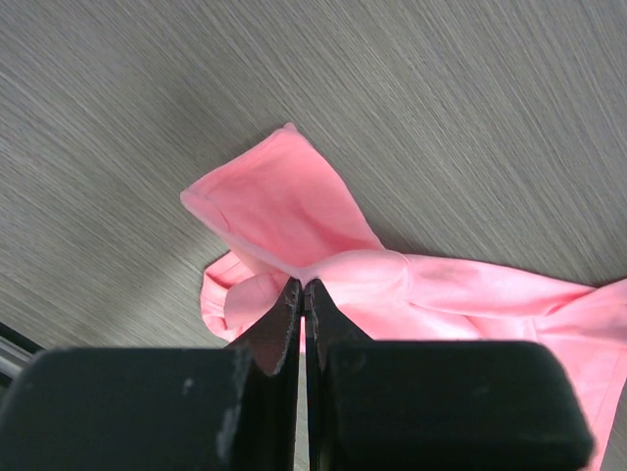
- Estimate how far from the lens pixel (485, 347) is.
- 3.5 centimeters from the camera.
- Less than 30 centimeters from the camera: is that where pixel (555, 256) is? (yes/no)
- No.
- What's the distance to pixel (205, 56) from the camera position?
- The depth is 26.8 centimeters.
